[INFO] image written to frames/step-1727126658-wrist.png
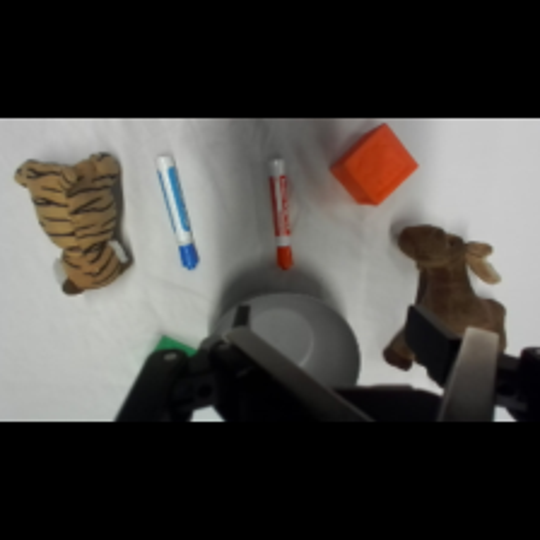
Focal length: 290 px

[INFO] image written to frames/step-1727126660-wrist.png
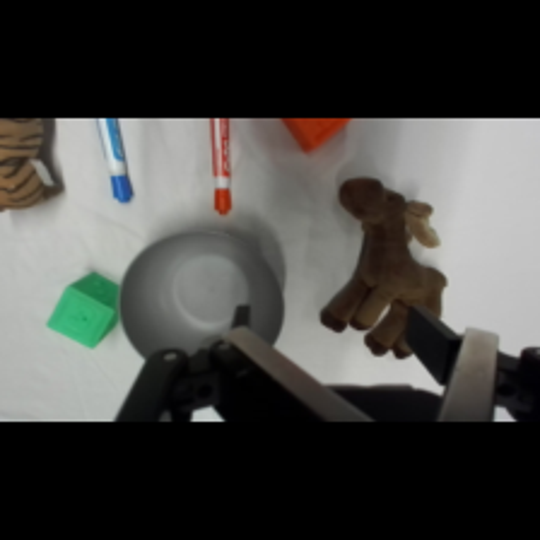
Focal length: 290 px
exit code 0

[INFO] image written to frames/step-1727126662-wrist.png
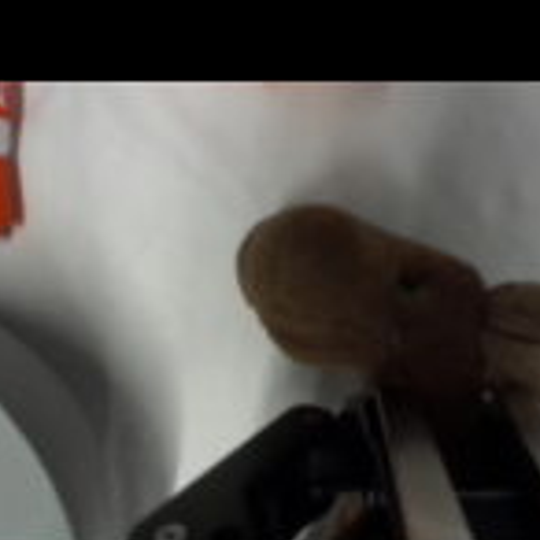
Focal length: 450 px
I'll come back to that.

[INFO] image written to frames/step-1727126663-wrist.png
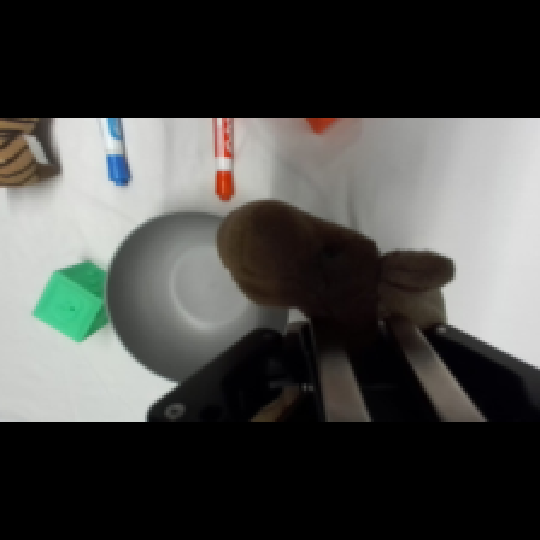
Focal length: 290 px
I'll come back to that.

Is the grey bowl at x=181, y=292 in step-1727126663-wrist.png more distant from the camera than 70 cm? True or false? false
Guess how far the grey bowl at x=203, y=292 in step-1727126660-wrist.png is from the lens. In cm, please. 36.0 cm
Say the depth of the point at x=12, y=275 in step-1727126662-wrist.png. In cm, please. 17.7 cm
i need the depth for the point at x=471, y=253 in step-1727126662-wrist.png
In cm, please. 15.4 cm
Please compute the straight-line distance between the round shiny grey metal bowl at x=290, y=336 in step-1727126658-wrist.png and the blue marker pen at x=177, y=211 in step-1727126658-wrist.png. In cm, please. 20.2 cm
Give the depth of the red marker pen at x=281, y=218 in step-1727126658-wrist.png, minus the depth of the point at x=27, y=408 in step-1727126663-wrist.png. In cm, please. -5.2 cm
